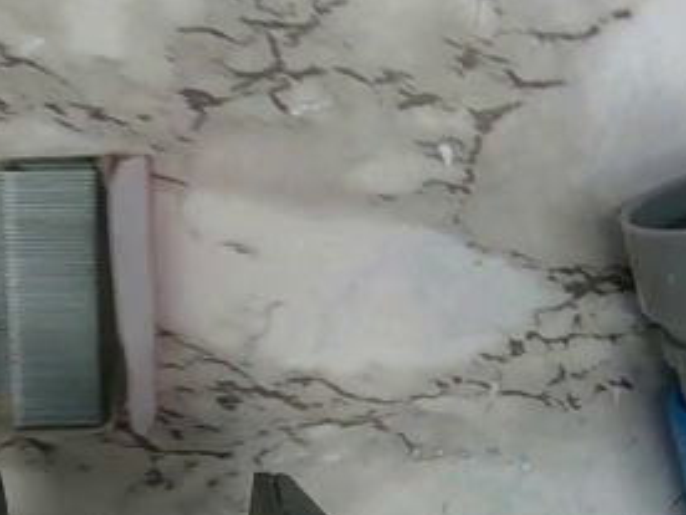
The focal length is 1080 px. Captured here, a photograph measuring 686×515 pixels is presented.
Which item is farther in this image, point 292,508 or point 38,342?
point 38,342

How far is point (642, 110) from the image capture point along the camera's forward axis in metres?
0.17

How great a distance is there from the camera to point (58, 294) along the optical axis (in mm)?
154

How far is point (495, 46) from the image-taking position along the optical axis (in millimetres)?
162

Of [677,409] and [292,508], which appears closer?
[292,508]

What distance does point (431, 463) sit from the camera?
0.565 ft

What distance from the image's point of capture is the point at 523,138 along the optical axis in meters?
0.17

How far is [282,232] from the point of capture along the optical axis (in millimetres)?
160

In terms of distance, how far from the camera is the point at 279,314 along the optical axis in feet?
0.53

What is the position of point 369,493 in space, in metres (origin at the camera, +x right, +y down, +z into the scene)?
(0.004, 0.037, 0.171)

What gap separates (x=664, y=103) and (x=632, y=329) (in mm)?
34

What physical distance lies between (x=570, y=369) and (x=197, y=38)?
0.08 meters

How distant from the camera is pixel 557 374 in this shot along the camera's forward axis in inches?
6.85

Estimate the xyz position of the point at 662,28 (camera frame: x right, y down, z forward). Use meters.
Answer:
(0.045, -0.032, 0.168)

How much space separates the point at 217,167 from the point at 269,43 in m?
0.02

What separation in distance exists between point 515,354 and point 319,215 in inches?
1.51

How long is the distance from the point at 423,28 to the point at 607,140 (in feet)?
0.11

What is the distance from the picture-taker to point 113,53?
15.0 centimetres

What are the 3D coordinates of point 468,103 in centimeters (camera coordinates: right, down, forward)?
(1.7, -2.2, 16.3)

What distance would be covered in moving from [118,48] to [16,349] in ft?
0.15
